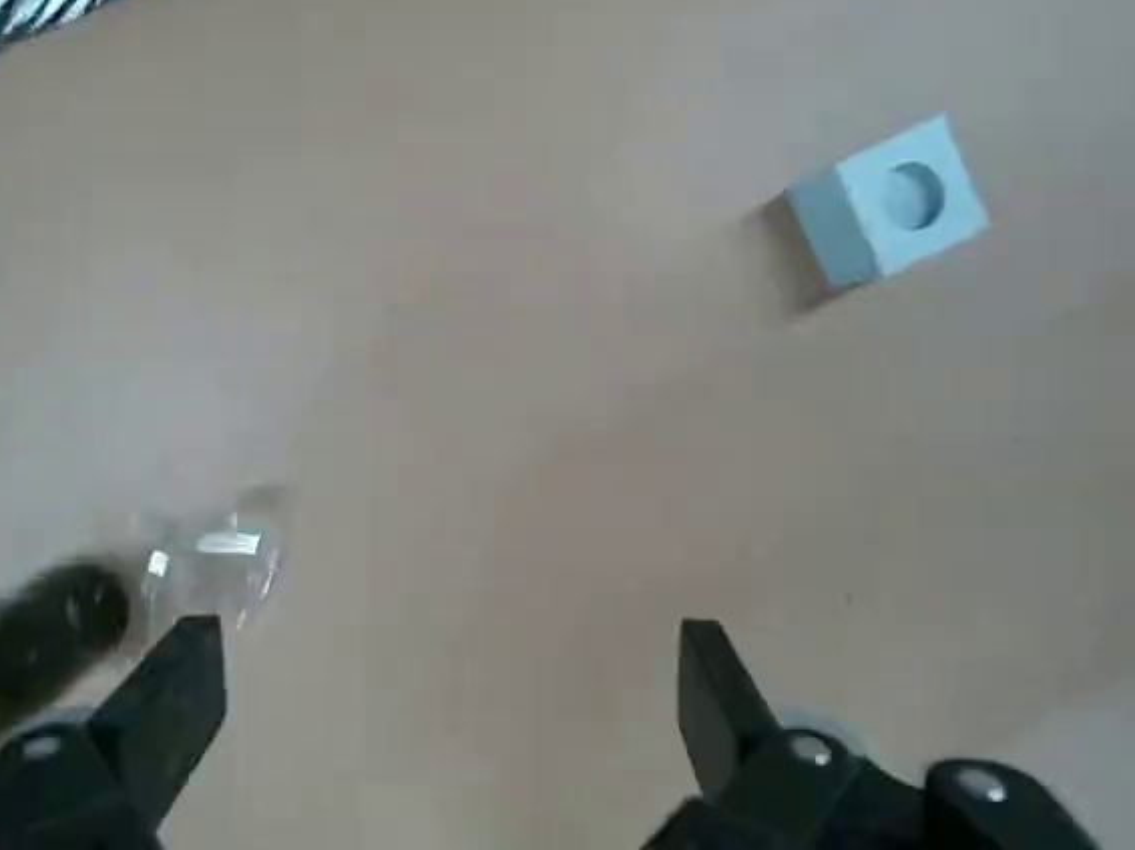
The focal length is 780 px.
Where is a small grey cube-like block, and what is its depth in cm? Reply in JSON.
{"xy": [898, 201], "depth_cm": 57.5}
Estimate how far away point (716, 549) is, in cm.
64.1
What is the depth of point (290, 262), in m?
0.616
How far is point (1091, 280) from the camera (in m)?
0.653
